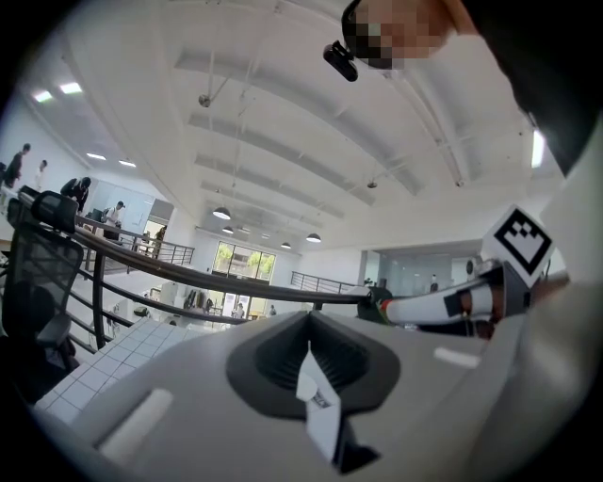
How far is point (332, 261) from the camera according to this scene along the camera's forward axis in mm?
5506

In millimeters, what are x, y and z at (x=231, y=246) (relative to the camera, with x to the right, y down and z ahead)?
(-3240, 241, 5862)

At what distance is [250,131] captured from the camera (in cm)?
261.1

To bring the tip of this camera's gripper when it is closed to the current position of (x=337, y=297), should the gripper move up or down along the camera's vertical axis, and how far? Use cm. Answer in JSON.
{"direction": "down", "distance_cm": 35.5}

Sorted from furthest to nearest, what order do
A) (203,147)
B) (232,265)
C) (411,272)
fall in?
(232,265) > (411,272) > (203,147)

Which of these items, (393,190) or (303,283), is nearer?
(393,190)

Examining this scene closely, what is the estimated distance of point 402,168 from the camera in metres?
2.678

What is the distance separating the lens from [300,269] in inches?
264.01

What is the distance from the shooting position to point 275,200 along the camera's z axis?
5.295 meters

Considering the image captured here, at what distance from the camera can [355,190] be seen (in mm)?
3994

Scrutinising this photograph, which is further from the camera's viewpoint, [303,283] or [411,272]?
[303,283]

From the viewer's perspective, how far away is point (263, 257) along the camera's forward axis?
20.410ft

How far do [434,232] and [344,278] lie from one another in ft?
10.471

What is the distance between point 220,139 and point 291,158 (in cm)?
190.3

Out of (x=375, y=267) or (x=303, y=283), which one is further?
(x=303, y=283)

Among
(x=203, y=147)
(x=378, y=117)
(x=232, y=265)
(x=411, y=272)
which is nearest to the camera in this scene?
(x=378, y=117)

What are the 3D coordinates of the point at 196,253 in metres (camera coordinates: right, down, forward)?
(-4.799, 0.578, 5.396)

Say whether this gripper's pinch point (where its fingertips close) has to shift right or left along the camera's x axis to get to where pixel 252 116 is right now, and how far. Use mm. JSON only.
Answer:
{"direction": "left", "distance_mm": 1039}

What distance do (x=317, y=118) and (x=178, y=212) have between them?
5162 millimetres

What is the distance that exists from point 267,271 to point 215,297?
2.764 m

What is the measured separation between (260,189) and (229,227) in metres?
2.473

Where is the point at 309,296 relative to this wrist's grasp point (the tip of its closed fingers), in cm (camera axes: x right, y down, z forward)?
(2.4, 30.2, 76.1)

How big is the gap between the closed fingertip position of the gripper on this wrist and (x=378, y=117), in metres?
2.941

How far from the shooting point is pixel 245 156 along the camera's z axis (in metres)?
3.419

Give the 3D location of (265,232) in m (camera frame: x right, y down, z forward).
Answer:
(-1.836, -0.408, 6.476)

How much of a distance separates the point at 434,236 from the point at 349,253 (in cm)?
280.7

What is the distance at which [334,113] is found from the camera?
1.895 meters
